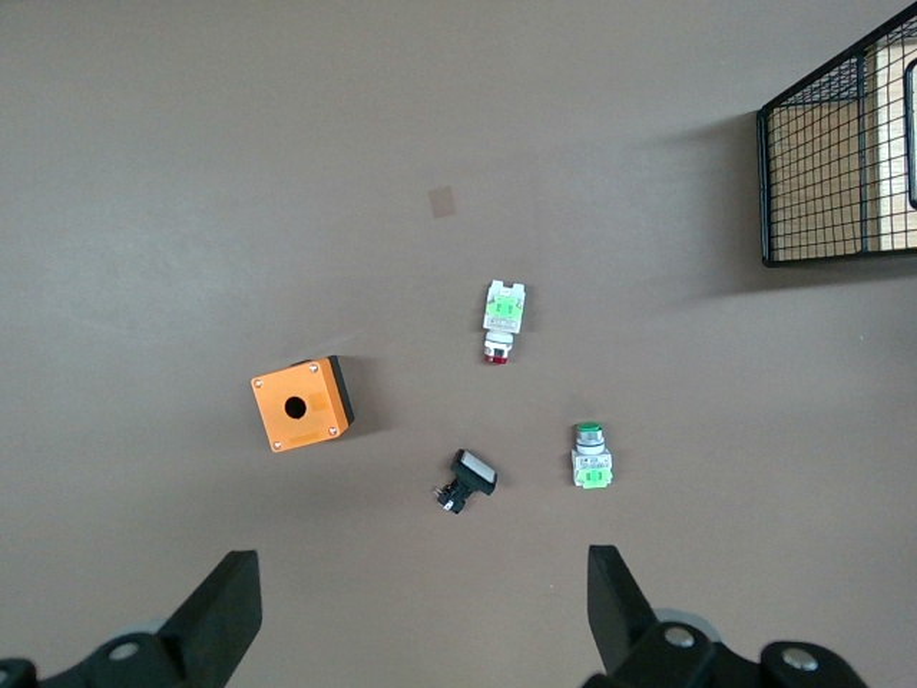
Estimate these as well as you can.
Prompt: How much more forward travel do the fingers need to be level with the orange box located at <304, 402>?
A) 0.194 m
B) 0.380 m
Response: B)

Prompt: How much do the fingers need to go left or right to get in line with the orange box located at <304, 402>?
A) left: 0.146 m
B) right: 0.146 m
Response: A)

